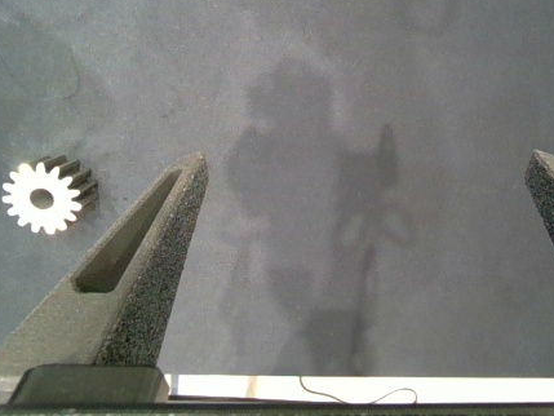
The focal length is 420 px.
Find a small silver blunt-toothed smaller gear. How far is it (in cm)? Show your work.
Position in the image: (52, 190)
Opposite edges: (27, 163), (71, 222)
Apparent size = sqrt((71 - 27)^2 + (222 - 163)^2) = 74 px
Real size: about 4.8 cm
Depth = focal length * real size / apparent size = 420 * 4.8 / 74 = 27.2 cm
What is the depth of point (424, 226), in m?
0.355
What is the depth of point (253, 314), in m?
0.360
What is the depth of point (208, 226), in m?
0.336
